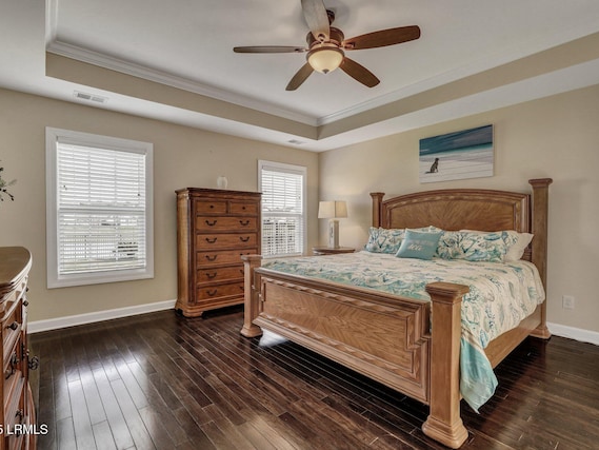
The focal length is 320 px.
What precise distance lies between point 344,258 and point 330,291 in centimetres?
104

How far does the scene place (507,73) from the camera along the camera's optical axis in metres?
3.05

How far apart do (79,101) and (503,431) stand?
466cm

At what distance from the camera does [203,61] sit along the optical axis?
324 centimetres

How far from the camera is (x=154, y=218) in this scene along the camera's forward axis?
412 centimetres

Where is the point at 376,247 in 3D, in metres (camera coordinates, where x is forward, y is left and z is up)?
(4.10, -0.98, -0.28)

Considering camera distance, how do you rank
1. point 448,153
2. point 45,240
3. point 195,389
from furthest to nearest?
point 448,153
point 45,240
point 195,389

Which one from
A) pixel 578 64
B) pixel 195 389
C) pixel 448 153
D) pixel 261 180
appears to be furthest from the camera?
pixel 261 180

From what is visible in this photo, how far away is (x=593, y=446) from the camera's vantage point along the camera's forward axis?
5.48 ft

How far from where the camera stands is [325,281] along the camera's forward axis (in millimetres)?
2556

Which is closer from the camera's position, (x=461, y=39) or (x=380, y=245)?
(x=461, y=39)

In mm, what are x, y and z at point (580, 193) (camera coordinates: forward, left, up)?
(3124, -2748, 308)

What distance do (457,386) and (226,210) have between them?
3287 millimetres

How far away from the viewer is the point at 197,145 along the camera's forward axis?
4.49m

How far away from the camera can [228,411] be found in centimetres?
200

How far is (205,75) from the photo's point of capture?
354 cm

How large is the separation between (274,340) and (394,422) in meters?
1.50

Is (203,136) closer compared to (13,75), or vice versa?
(13,75)

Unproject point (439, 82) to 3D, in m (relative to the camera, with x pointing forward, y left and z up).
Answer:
(3.54, -1.55, 1.57)

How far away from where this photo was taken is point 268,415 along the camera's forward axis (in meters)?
1.95

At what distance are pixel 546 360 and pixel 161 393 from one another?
306 cm

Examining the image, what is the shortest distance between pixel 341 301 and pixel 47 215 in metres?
3.22

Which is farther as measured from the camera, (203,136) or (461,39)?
(203,136)
